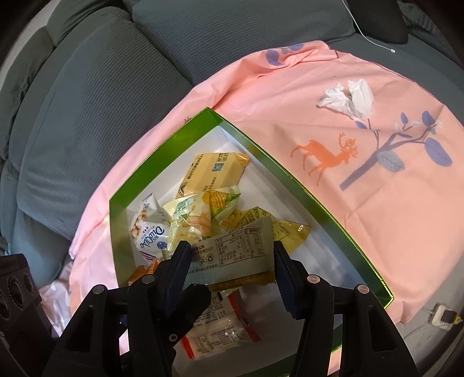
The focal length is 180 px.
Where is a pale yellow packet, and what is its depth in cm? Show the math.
Position in the image: (211, 170)
Edges: (184, 177), (247, 163)
Size in the image = √((247 − 184)² + (177 − 163)²) = 65 px
Actual size ≈ 8.3 cm
Depth = focal length × actual size ÷ size in the image = 180 × 8.3 ÷ 65 = 23.0 cm
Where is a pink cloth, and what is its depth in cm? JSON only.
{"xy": [369, 186], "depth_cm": 15.1}
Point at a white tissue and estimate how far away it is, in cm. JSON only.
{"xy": [358, 106], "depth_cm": 17.6}
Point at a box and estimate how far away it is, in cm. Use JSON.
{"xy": [329, 253], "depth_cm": 14.8}
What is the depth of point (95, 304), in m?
0.051
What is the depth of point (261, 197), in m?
0.208
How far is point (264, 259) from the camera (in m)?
0.106
